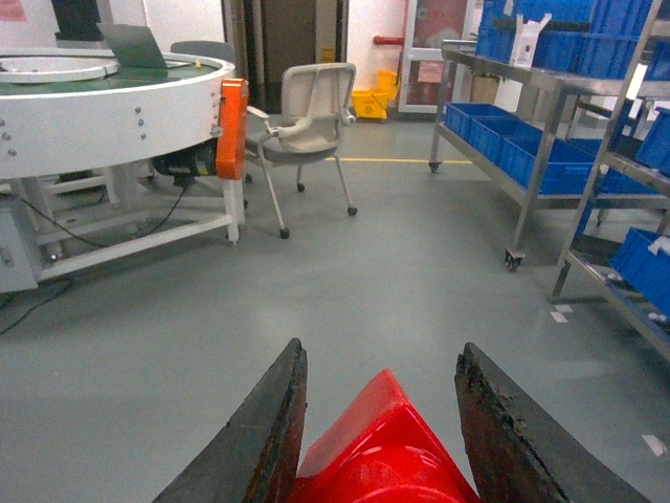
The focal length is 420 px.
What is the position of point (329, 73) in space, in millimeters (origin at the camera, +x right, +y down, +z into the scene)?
(-53, -908, 2018)

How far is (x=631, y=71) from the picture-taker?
4.633 ft

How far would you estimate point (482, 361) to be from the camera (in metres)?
0.086

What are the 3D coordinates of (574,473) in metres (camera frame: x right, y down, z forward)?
(0.035, 0.032, 0.063)

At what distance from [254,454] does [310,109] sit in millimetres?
2149

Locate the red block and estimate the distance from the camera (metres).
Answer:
(382, 452), 0.082 metres

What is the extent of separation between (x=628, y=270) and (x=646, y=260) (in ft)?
0.278

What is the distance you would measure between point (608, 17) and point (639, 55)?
598 mm

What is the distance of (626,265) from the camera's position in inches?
62.60

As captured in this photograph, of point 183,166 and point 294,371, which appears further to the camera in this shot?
point 183,166

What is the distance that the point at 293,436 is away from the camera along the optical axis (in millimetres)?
72

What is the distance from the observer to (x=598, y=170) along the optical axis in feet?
5.181

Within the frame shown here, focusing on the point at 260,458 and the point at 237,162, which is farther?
the point at 237,162

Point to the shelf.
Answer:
(544, 126)

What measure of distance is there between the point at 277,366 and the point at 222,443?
0.082 feet

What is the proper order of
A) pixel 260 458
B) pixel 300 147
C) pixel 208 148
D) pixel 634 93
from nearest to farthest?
pixel 260 458, pixel 634 93, pixel 208 148, pixel 300 147

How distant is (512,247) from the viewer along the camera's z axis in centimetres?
206.7

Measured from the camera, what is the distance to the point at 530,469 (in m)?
0.064

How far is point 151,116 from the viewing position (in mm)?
1491
